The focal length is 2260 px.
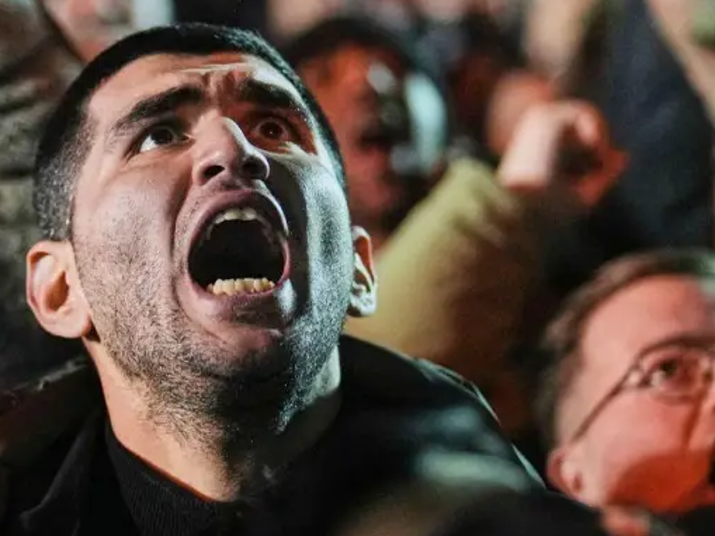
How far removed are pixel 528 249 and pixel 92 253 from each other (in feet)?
3.84

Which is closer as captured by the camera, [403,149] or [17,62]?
[17,62]

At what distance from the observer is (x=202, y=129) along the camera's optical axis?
2.74 m

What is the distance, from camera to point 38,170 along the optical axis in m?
2.93

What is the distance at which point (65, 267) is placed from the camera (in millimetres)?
2831

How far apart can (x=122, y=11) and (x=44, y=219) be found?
99.1 inches

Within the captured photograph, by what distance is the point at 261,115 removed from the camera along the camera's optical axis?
2.83 m

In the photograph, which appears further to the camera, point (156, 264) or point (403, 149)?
point (403, 149)

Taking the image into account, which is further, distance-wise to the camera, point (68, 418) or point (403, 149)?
point (403, 149)

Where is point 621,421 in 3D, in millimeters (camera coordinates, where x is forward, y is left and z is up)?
(3256, -376, -220)

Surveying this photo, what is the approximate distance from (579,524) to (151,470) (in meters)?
0.93

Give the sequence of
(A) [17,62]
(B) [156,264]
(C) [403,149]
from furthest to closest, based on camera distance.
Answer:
(C) [403,149], (A) [17,62], (B) [156,264]

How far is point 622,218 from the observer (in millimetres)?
4269

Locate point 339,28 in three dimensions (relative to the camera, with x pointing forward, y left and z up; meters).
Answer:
(4.88, 0.04, 0.51)

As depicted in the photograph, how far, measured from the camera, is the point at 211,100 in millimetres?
2802

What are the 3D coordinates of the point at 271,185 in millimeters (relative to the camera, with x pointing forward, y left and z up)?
(2699, 102, 98)

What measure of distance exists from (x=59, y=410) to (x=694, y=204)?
169cm

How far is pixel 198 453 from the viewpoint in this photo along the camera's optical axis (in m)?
2.72

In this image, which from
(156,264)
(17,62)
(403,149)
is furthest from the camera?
(403,149)

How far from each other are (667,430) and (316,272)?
0.76 meters

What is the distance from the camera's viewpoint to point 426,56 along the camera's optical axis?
4.96 metres

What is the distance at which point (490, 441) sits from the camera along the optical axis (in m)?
2.54

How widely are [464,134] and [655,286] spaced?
2624 mm
